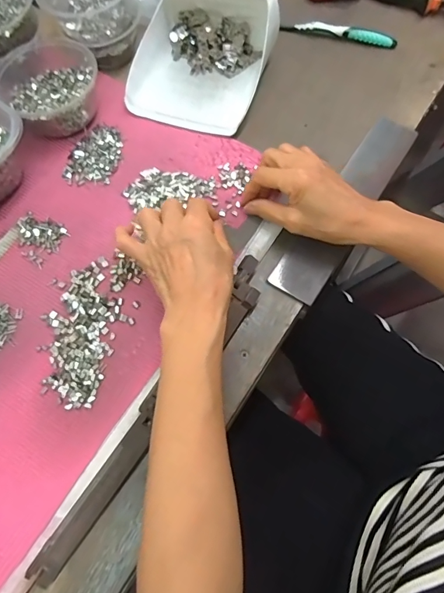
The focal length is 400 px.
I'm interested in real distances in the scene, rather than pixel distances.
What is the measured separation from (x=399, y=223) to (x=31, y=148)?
0.407 metres

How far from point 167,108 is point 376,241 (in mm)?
289

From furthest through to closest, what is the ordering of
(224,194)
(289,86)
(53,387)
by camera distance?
(289,86) > (224,194) > (53,387)

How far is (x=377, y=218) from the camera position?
1.182 ft

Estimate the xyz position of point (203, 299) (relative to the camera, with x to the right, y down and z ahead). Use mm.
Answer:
(-15, 1, 322)

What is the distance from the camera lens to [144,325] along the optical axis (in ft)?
1.279

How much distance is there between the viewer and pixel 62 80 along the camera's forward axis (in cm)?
46.0

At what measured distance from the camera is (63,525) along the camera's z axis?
0.328 m

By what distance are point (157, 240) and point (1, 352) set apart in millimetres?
187

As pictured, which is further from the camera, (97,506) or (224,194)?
(224,194)

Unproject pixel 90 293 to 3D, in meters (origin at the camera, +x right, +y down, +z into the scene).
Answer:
(-0.130, -0.005, 0.394)

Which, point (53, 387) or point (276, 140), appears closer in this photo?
point (53, 387)

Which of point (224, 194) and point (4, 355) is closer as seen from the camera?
point (4, 355)

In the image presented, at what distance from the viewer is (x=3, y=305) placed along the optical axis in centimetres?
39.5

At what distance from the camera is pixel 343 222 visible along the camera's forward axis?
1.184ft

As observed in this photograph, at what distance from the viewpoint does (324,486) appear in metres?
0.517

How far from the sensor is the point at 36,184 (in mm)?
441

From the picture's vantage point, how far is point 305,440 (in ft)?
1.837

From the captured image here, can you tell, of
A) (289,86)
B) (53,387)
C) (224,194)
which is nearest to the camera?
(53,387)

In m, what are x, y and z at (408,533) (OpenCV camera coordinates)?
(0.146, 0.184, 0.341)

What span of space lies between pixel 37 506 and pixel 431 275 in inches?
15.48

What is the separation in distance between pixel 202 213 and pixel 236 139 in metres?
0.150

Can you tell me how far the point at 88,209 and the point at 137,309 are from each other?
130mm
